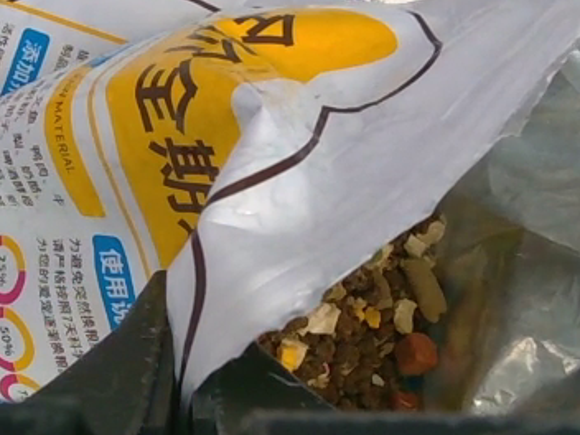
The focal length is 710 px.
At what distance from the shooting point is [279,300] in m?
0.10

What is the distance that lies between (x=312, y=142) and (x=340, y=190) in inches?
0.40

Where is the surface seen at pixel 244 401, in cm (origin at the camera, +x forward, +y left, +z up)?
(8.2, 0.5, -2.1)

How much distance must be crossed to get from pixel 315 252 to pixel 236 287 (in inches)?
0.50

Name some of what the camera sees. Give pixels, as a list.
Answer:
- bag [152,124]

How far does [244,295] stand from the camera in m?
0.10

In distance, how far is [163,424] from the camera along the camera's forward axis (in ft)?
0.26

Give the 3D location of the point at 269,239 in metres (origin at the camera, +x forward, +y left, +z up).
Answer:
(0.106, 0.003, -0.003)

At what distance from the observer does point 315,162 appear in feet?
0.37

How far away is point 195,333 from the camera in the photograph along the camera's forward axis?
0.342ft

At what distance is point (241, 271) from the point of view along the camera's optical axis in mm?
103

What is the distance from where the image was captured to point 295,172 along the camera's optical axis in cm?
11.2

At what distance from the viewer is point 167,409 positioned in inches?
3.40
